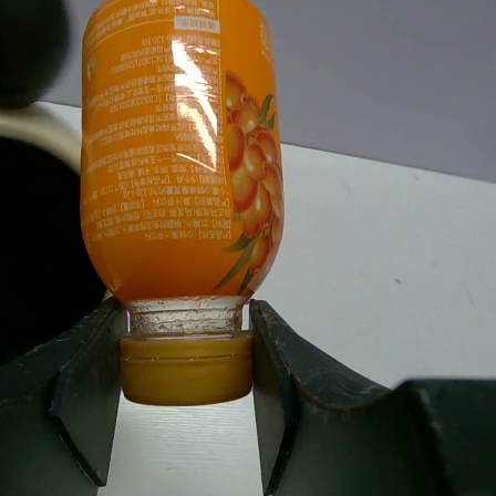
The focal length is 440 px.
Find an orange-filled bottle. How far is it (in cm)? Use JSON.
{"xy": [182, 205], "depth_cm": 11.9}
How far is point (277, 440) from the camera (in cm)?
8.8
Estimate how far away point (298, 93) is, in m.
0.599
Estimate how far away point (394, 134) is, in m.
0.658
